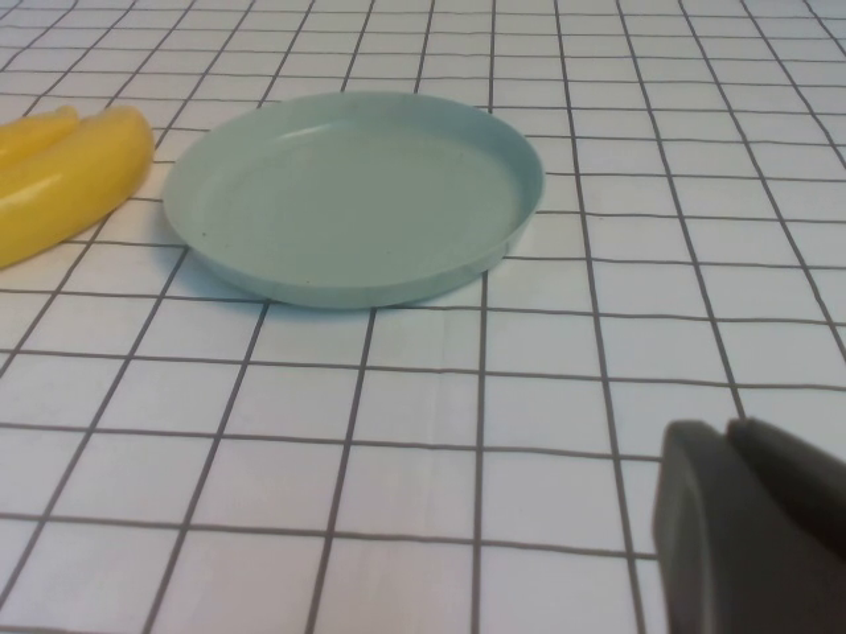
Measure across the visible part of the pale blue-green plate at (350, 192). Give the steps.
Real size: about 18.7 cm
Opposite edges: (164, 200), (539, 200)
Size in the image = 539 - 164 = 375 px
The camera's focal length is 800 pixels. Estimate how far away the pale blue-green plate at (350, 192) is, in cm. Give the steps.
Distance = focal length * real size / size in the image = 800 * 18.7 / 375 = 39.9 cm
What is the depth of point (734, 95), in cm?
51.7
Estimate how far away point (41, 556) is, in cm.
26.8
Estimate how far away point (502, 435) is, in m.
0.305
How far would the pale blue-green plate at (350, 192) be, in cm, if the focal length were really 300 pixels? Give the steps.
Distance = focal length * real size / size in the image = 300 * 18.7 / 375 = 15.0 cm
